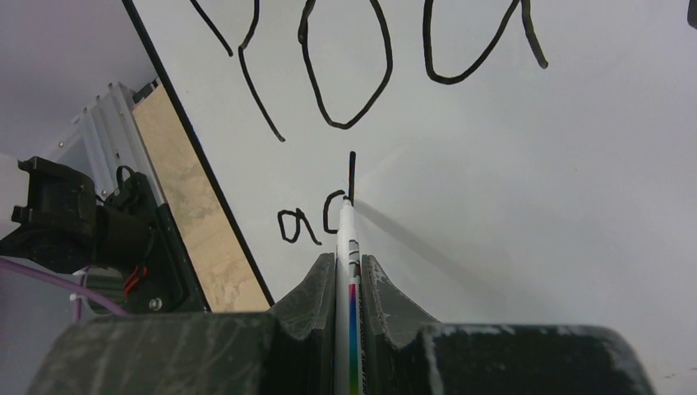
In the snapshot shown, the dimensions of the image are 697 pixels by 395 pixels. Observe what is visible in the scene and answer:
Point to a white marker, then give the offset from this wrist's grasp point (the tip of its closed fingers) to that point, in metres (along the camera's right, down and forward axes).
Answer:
(348,271), offset (0.000, -0.003, -0.030)

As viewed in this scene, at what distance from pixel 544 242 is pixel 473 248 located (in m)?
0.034

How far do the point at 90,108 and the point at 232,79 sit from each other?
21.14 inches

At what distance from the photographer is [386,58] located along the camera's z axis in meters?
0.150

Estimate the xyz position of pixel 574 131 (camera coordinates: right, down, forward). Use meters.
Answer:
(0.090, -0.029, 0.145)

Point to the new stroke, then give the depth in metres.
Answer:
(351, 177), 0.187 metres

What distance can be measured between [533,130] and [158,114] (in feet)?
1.665

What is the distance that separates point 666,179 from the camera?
14.5cm

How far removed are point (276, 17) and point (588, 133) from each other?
0.139 m

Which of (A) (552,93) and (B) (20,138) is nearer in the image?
(A) (552,93)

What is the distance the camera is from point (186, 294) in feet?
1.254

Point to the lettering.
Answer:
(345, 65)

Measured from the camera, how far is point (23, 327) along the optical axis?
461mm

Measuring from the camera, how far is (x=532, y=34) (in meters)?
0.131

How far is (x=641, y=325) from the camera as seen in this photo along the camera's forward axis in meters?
0.181

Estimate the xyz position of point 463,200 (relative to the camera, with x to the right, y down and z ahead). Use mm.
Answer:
(53, -1, 175)

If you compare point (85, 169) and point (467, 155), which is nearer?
point (467, 155)

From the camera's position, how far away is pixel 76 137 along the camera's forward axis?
552 millimetres

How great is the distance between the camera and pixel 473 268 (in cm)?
19.5
